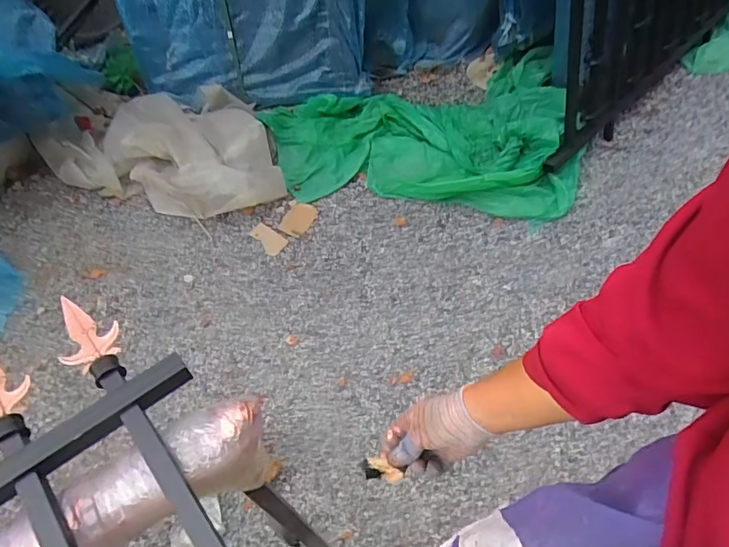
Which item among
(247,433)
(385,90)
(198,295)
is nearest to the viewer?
(247,433)

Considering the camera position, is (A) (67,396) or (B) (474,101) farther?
(B) (474,101)

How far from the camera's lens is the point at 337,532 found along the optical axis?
1125mm

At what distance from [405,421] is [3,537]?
1.646 feet

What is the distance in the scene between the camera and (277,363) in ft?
4.397

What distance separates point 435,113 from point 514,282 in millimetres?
708

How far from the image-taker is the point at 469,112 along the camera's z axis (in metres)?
1.767

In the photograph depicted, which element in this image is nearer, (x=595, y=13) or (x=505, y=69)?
(x=595, y=13)

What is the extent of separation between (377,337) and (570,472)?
583mm

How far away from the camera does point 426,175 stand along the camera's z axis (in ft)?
5.387

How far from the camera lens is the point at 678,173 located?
179.5cm

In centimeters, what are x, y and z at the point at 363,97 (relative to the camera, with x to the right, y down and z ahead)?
(-0.5, -66.6, 187.1)

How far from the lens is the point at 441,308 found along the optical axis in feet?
4.748

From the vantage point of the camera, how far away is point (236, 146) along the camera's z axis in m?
1.573

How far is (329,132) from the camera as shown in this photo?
5.690ft

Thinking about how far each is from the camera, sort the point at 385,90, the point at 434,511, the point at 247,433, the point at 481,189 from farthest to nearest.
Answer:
the point at 385,90
the point at 481,189
the point at 434,511
the point at 247,433

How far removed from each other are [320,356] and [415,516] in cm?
46.4

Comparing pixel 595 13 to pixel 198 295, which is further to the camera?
pixel 595 13

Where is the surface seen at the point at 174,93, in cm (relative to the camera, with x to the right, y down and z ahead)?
(-64.8, -61.6, 168.9)

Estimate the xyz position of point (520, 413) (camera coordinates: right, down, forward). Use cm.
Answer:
(15.4, 13.8, 48.7)

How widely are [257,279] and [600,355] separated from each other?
1.200m

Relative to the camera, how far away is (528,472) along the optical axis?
1.194m

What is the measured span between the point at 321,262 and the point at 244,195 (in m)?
0.311
